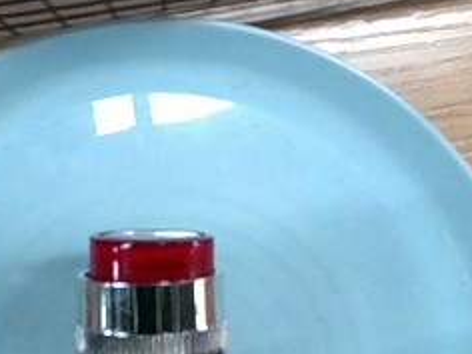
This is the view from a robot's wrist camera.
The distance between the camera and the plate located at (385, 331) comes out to 20 centimetres.
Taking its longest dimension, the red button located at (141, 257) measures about 2 centimetres.
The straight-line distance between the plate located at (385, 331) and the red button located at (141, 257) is 9 centimetres.
